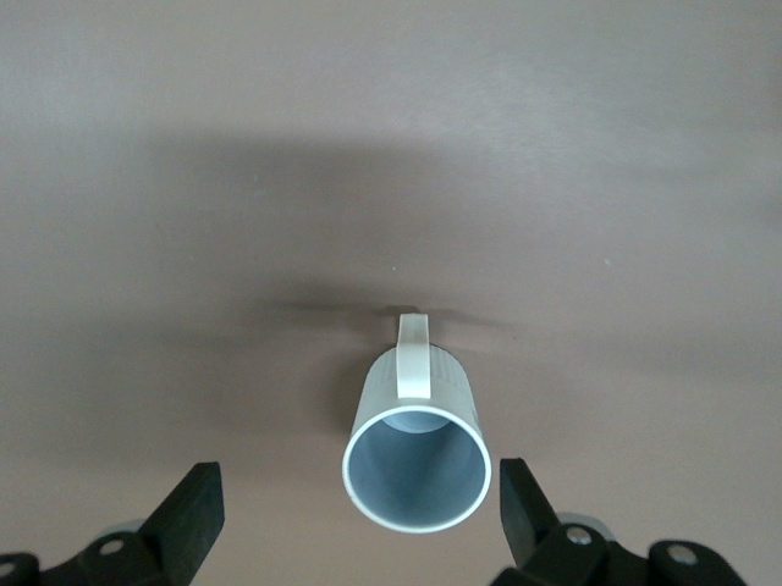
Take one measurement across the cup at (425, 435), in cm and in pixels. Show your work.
Real size ≈ 11.8 cm
Edge pixels: (398, 531), (450, 353)
Size in the image = √((450 - 398)² + (531 - 353)²) = 185 px
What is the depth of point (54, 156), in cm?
31.2
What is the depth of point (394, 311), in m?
0.332
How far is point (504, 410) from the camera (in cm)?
35.1
